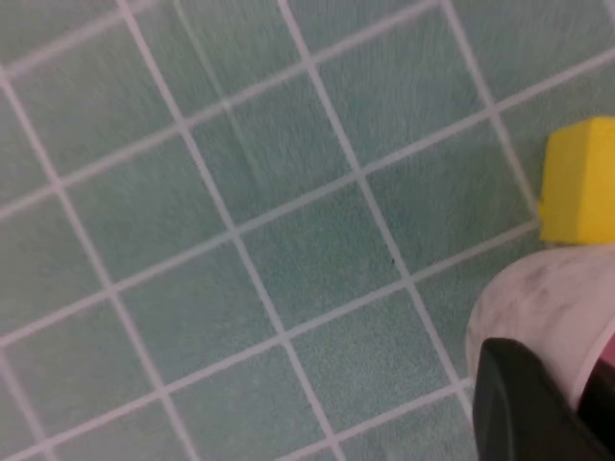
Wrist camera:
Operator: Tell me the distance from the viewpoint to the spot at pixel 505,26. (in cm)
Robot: About 22.1 centimeters.
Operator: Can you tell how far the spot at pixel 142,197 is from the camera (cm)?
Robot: Roughly 22.9 centimeters from the viewpoint.
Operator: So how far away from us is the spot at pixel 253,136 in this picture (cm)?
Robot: Roughly 22.7 centimeters from the viewpoint.
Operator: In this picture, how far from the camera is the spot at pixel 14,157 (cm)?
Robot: Around 23.1 centimeters.
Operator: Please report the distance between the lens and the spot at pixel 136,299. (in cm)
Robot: It's 23.0 centimeters away.
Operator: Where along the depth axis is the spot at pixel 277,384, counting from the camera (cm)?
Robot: Approximately 22.8 centimeters.
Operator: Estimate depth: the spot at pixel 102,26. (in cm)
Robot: Approximately 22.8 centimeters.
